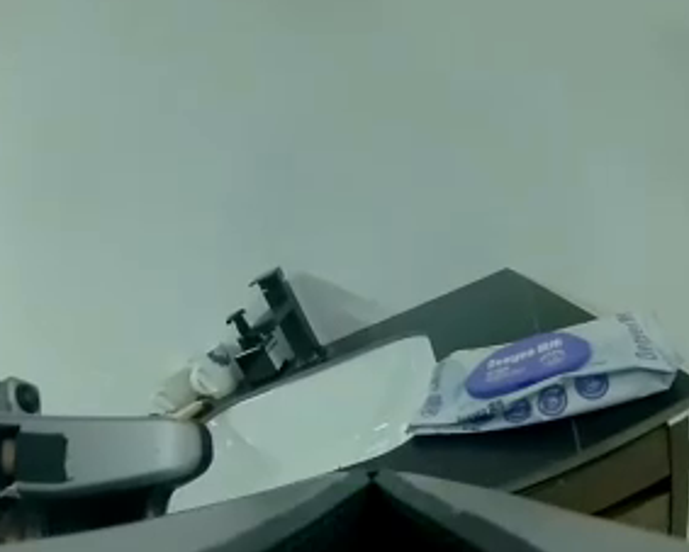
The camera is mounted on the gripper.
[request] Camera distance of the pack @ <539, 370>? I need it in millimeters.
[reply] around 264 mm
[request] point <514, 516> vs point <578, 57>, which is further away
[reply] point <578, 57>
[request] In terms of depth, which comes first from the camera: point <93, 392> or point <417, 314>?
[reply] point <417, 314>
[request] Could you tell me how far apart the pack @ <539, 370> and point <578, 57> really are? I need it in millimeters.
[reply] around 646 mm
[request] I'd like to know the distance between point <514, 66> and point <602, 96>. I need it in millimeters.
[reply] around 184 mm
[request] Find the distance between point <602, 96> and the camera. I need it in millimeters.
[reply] around 572 mm
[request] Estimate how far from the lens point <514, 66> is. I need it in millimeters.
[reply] around 585 mm
